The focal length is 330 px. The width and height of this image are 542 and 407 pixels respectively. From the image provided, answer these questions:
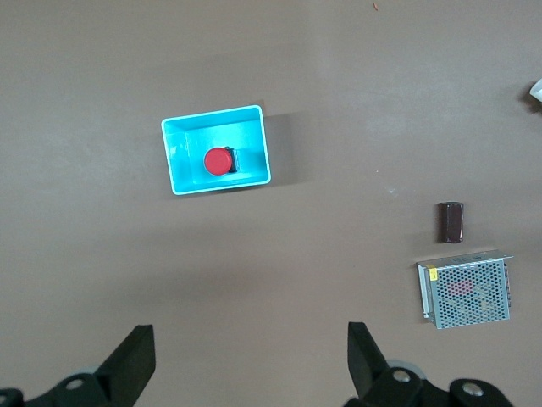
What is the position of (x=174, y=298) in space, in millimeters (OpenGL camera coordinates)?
(-174, -162, -578)

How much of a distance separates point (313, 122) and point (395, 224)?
209 mm

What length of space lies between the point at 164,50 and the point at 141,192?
23.2 centimetres

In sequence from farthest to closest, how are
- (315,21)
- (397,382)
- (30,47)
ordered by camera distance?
(30,47) → (315,21) → (397,382)

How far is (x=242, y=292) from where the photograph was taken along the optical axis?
56.6 centimetres

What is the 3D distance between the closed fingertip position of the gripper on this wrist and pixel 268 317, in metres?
0.425

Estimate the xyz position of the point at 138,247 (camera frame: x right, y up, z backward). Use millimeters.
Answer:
(-235, -69, -569)

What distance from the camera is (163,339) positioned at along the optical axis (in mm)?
591

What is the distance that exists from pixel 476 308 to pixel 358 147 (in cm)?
30.9

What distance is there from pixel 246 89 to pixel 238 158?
110 mm

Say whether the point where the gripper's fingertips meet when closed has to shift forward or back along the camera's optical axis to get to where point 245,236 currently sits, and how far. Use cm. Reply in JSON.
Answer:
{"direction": "forward", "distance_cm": 38.8}

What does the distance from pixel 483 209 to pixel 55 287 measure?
29.40 inches

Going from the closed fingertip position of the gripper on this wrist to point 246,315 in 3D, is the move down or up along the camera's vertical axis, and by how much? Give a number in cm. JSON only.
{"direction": "down", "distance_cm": 12.7}

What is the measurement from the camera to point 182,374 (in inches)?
23.56

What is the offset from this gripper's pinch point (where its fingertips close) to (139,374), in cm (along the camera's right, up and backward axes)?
(-4.5, -0.6, 3.1)

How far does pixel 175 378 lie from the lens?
601 mm

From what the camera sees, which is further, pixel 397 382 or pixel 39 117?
pixel 39 117

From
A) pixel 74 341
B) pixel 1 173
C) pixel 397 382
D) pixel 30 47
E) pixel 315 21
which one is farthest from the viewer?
pixel 74 341

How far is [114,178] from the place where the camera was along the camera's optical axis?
21.85 inches

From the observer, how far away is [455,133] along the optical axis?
0.503m

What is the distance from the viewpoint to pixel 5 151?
56.3cm

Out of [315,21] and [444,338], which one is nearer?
[315,21]

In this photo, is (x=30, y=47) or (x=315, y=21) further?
(x=30, y=47)

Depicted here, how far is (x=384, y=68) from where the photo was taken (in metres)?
0.498

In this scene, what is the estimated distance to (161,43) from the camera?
0.518 meters

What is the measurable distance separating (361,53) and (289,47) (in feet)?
0.363

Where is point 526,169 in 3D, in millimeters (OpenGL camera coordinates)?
(391, 59, -503)
